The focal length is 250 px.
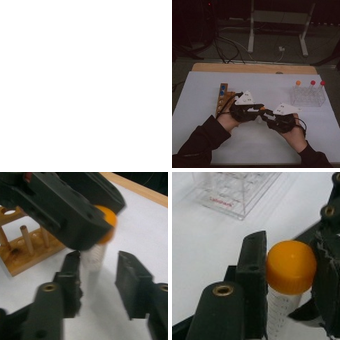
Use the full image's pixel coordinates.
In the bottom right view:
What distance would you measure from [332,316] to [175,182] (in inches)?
15.63

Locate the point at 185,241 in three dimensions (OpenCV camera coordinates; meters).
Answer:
(-0.094, -0.020, 0.329)

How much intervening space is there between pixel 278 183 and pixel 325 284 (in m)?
0.36

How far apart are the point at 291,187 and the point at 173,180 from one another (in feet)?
0.65

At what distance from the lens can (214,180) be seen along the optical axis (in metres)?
0.35

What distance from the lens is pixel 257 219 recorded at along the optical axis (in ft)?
1.17

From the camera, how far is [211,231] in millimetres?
341

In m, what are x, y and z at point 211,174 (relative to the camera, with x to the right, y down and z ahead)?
(-0.060, -0.112, 0.334)

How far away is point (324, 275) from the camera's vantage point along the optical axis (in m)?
0.08

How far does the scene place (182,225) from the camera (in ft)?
1.14

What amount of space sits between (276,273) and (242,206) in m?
0.29

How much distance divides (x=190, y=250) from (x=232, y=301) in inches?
10.45

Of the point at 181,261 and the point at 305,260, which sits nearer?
the point at 305,260

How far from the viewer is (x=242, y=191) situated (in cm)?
32.4

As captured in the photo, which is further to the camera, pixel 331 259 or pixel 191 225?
pixel 191 225

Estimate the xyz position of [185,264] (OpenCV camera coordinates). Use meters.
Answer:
(-0.086, 0.011, 0.305)

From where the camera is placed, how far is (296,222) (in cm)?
35.3

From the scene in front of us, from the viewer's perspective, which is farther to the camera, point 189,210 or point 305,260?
point 189,210

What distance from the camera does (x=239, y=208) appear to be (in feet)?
1.19

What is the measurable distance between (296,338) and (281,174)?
0.956 ft

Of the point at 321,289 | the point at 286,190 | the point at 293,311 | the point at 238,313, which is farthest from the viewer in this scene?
the point at 286,190

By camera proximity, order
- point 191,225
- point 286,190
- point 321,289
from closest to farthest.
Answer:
point 321,289 → point 191,225 → point 286,190

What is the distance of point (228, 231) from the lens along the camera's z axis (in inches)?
13.42
